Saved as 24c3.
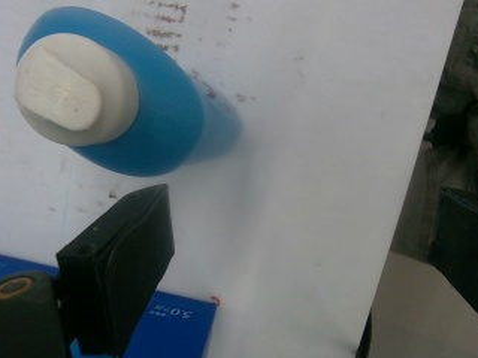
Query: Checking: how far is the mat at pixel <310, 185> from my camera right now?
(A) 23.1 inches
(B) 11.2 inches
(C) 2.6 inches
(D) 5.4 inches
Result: (B)
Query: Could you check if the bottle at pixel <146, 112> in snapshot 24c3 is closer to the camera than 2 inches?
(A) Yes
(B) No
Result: (B)
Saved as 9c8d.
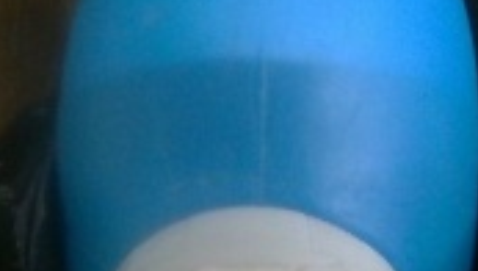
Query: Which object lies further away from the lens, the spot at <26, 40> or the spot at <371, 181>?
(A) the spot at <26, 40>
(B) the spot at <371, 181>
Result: (A)
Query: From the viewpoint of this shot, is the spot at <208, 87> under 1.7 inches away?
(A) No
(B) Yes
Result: (A)
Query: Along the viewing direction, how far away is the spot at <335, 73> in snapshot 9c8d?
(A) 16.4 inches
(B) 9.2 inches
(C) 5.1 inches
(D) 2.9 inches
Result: (D)
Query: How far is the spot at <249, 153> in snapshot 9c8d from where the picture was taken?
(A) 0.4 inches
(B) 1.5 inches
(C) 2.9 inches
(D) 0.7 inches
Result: (C)
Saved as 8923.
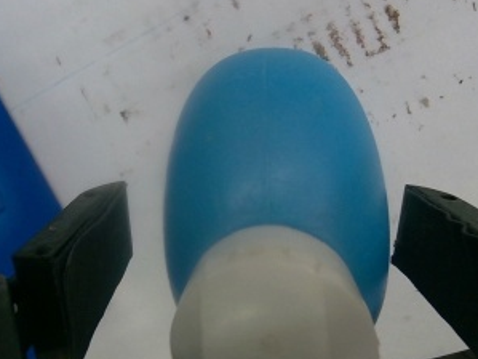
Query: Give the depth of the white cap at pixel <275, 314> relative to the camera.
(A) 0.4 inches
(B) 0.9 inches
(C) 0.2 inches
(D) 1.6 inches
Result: (D)
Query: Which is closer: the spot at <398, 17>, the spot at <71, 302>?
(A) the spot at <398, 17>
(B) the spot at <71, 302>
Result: (B)
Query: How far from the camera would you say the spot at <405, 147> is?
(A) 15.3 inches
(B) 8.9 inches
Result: (B)
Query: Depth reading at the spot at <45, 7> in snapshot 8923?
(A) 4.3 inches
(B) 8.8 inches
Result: (B)
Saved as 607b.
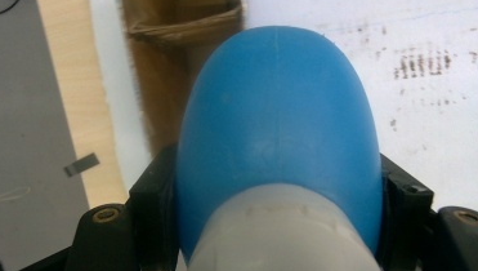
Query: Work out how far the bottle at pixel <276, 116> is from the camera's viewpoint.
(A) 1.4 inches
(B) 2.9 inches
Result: (B)
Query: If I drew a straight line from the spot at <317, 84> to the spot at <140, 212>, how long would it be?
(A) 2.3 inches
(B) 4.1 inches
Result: (A)
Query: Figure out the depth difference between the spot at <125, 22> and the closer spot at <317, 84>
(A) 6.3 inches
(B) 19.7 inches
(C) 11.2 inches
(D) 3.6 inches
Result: (A)
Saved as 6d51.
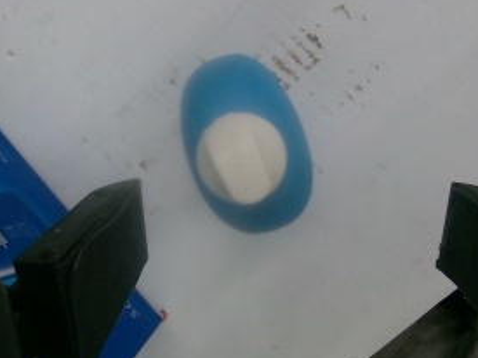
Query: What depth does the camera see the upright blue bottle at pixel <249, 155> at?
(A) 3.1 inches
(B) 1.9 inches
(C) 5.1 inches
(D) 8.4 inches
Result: (C)
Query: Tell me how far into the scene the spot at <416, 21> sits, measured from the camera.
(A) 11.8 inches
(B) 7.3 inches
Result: (A)
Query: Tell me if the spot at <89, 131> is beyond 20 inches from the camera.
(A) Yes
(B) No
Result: (B)
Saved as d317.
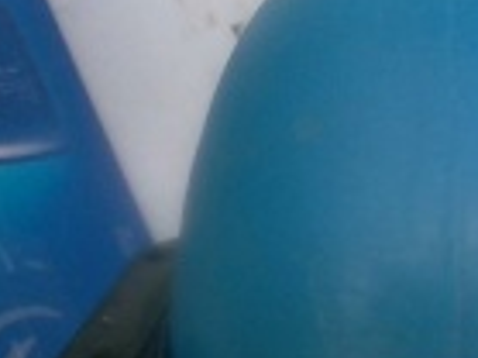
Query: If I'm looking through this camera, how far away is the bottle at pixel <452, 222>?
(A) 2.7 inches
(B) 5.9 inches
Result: (A)
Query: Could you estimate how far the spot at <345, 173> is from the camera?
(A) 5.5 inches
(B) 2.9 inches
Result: (B)
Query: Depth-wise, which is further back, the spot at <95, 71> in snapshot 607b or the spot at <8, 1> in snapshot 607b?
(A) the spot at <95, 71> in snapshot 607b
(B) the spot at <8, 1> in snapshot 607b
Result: (B)
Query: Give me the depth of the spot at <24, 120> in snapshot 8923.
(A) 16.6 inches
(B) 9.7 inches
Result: (B)
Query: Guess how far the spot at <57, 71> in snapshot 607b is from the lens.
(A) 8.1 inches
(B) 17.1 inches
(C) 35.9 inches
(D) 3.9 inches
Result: (B)
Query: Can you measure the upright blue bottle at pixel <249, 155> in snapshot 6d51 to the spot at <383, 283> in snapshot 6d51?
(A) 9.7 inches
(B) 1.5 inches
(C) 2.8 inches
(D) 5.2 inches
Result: (A)
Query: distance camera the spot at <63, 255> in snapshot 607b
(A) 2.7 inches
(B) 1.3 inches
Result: (A)
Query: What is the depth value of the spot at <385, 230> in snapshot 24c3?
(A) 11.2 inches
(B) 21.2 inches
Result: (A)
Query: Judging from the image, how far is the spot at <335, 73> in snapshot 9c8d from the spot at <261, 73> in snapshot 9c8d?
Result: 0.4 inches
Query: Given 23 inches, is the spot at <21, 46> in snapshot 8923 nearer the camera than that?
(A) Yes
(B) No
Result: (A)
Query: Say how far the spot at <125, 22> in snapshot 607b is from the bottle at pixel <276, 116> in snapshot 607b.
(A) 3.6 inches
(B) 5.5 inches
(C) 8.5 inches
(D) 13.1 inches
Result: (C)
